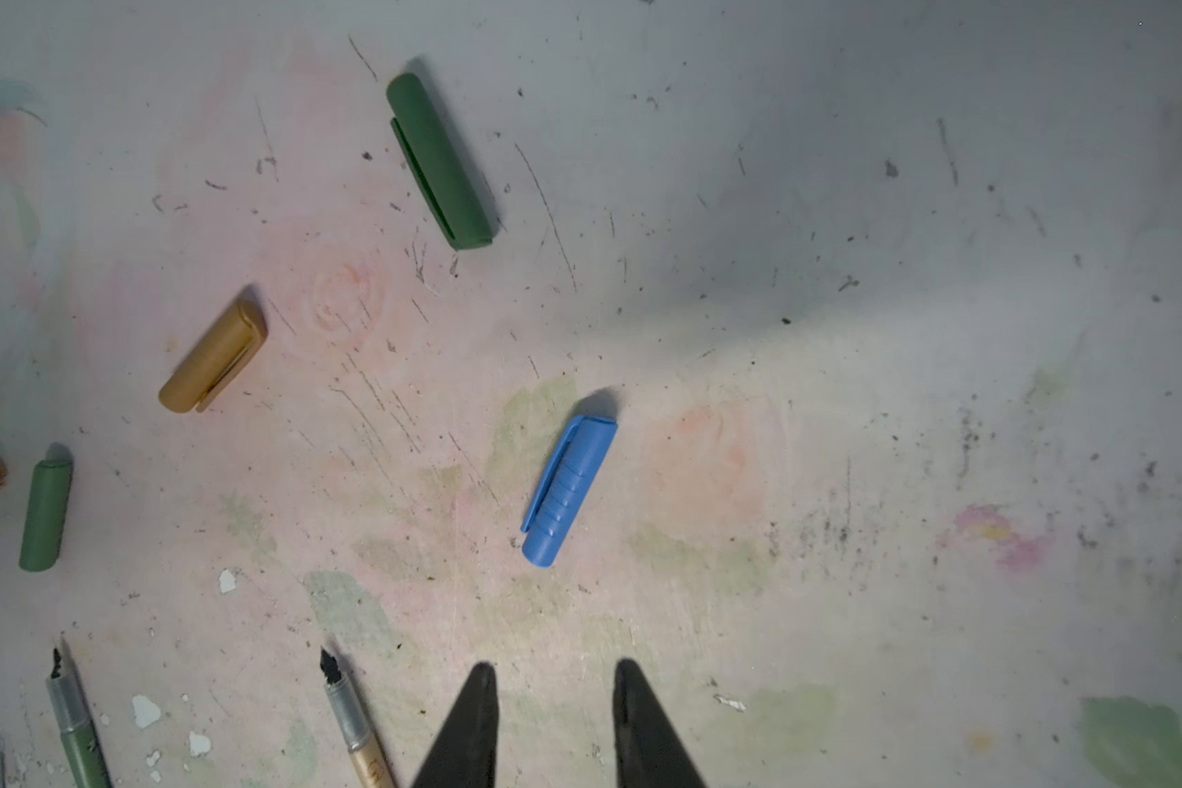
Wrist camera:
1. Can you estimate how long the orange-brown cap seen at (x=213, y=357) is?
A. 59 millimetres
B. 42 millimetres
A.
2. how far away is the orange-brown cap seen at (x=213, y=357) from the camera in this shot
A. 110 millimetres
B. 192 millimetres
B.
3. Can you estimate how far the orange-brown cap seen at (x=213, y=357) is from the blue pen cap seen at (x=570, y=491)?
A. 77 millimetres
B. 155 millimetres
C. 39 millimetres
B.
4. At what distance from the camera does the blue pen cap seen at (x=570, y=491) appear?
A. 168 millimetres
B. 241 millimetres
A.
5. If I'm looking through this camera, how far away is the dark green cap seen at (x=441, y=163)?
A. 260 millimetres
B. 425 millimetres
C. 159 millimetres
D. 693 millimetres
C.
